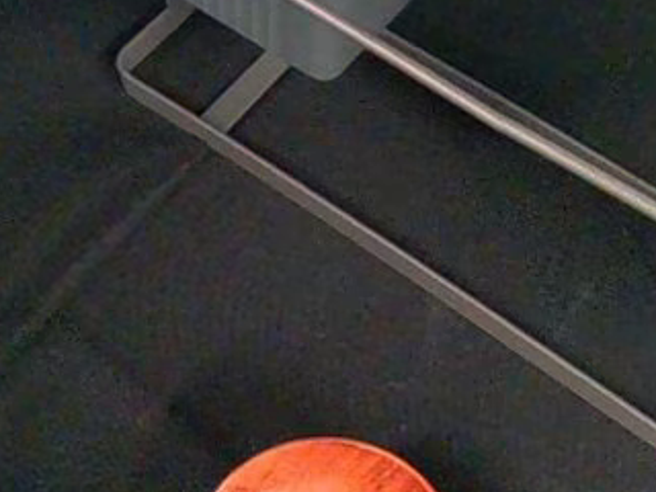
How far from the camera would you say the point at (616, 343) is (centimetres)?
22.4
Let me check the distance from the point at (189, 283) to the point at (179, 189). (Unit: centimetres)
3.1
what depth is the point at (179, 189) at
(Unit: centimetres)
23.8
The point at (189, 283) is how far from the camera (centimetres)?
22.4
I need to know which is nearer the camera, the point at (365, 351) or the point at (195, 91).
point at (365, 351)
